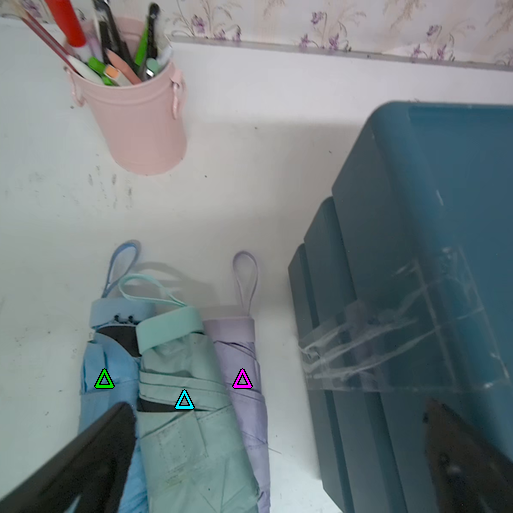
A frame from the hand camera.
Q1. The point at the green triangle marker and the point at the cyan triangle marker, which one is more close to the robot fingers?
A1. point at the cyan triangle marker

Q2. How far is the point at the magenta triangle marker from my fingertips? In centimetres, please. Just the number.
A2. 18.1

